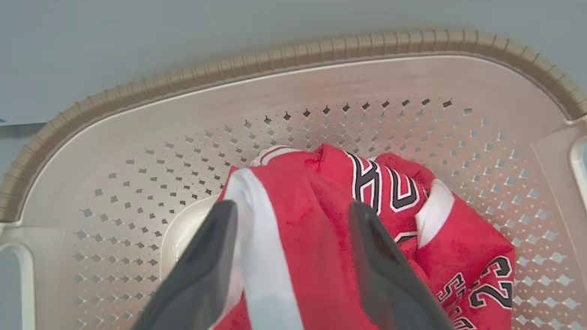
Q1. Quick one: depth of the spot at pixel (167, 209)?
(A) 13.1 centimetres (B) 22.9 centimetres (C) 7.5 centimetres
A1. (B) 22.9 centimetres

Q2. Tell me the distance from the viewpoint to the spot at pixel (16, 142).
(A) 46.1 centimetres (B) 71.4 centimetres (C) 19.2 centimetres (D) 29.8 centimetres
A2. (D) 29.8 centimetres

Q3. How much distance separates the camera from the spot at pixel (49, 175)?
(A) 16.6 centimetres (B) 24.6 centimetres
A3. (A) 16.6 centimetres

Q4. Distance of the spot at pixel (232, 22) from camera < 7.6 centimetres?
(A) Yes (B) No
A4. (B) No

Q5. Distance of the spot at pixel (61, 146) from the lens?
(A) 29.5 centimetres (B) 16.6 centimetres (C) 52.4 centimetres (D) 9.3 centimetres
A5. (B) 16.6 centimetres

